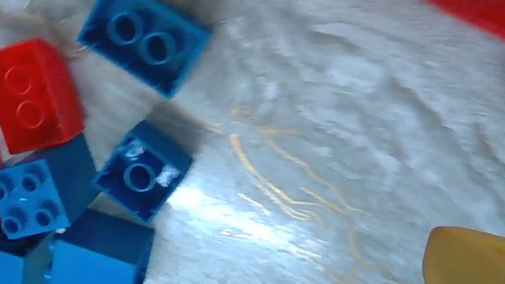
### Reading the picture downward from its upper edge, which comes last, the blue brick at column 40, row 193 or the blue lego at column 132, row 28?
the blue brick

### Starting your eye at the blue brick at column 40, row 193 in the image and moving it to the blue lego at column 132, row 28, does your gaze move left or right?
right

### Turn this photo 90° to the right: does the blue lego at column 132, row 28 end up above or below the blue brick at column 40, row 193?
below

